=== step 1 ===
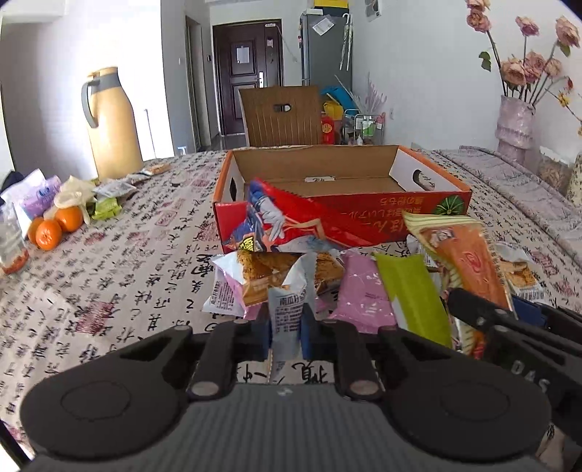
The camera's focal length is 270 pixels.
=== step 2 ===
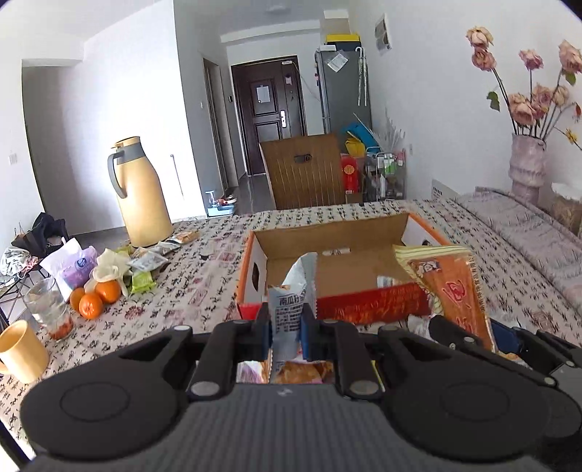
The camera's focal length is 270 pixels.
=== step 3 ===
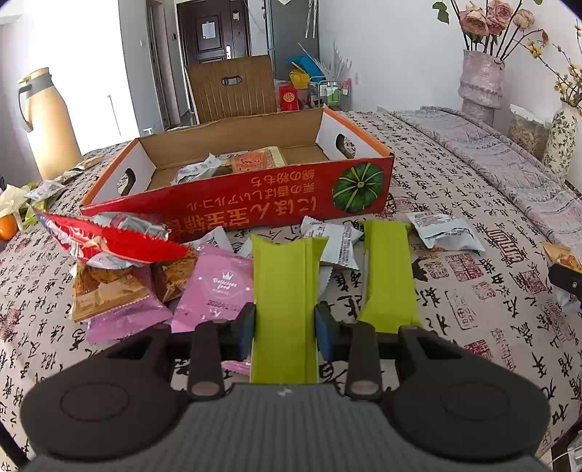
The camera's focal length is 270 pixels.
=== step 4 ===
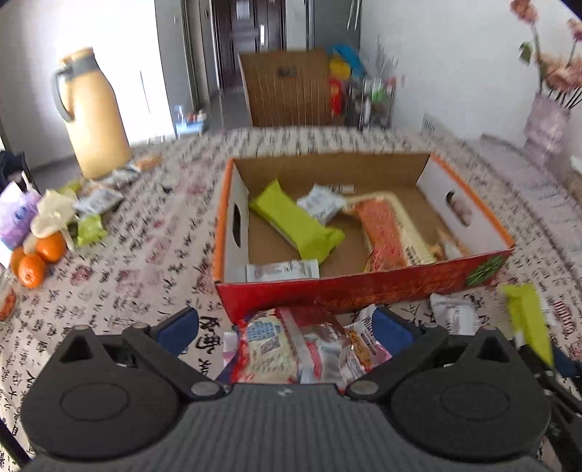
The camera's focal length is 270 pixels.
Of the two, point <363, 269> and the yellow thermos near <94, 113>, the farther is the yellow thermos near <94, 113>.
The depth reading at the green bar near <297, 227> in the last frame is 31.4 cm.
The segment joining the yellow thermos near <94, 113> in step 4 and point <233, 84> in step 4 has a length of 424.6 cm.
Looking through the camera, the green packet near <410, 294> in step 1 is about 19.4 cm away.
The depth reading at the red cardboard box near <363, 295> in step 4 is 23.5 cm.
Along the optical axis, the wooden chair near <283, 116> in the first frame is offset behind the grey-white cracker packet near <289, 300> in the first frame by 104.1 cm.
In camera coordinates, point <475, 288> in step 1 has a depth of 14.8 cm.
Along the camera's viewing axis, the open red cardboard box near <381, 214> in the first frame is 29.2 cm out.
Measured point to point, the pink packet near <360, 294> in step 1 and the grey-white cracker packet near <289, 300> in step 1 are 10.8 cm apart.
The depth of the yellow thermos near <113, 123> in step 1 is 52.4 cm.
